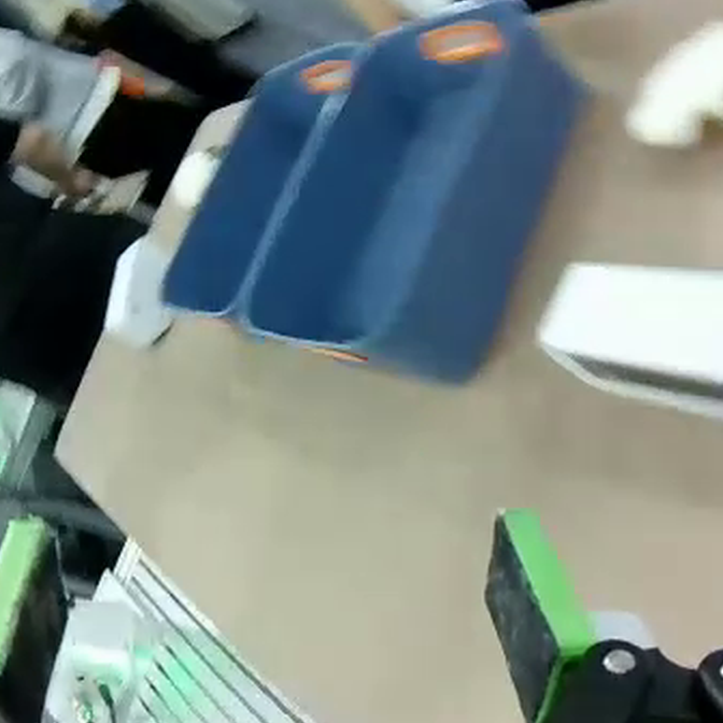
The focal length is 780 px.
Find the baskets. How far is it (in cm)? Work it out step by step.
Pixel: (388, 205)
Edge pixels: (316, 346), (439, 13)
Size in the image = sqrt((439 - 316)^2 + (346 - 13)^2) = 355 px
Physical size ≈ 29.2 cm
Distance from the camera = focal length * physical size / size in the image = 780 * 29.2 / 355 = 64.2 cm
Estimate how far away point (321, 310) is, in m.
0.660
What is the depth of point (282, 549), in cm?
61.5
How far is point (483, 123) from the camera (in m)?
0.481
